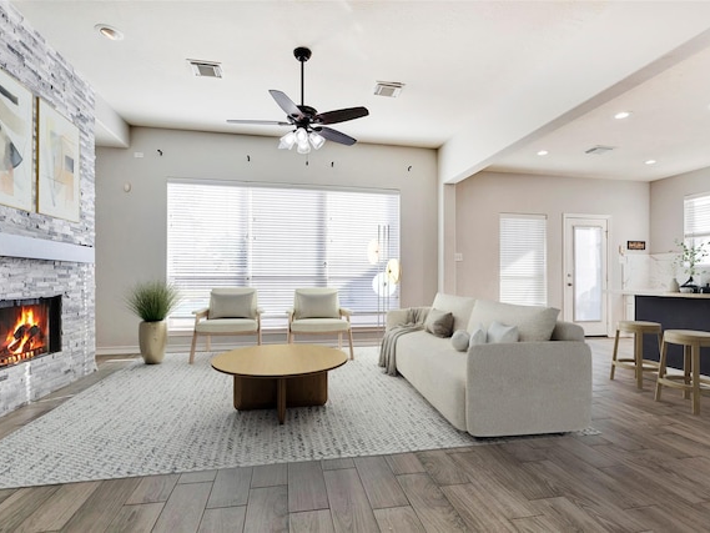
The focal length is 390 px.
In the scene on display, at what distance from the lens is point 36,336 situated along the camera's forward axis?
11.0 ft

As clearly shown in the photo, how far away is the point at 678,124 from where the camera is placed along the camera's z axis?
447 cm

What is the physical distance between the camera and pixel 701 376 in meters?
3.86

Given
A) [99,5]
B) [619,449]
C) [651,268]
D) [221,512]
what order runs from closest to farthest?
[221,512] → [619,449] → [99,5] → [651,268]

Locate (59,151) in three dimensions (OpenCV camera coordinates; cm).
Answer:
(-270, -105, 352)

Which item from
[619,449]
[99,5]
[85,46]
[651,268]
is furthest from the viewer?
[651,268]

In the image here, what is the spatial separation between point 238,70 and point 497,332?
3.27 meters

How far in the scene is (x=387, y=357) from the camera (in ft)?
13.4

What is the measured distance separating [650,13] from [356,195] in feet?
12.6

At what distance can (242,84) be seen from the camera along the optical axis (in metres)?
3.93

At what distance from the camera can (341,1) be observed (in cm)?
273

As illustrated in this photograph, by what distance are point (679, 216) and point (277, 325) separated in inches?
269

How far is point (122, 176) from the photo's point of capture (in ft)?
16.8

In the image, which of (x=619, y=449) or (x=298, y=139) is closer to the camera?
(x=619, y=449)

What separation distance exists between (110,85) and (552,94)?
4344 millimetres

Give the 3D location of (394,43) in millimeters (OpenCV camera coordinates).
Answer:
(330, -1844, 3205)

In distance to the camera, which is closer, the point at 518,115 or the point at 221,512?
the point at 221,512

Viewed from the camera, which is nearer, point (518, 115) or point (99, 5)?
point (99, 5)

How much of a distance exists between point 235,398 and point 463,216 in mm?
4777

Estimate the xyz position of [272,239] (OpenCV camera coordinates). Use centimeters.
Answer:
(-117, -39, 551)

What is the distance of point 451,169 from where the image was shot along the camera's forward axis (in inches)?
216

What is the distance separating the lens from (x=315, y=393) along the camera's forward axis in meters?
3.06

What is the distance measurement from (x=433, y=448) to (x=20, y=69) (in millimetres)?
4131
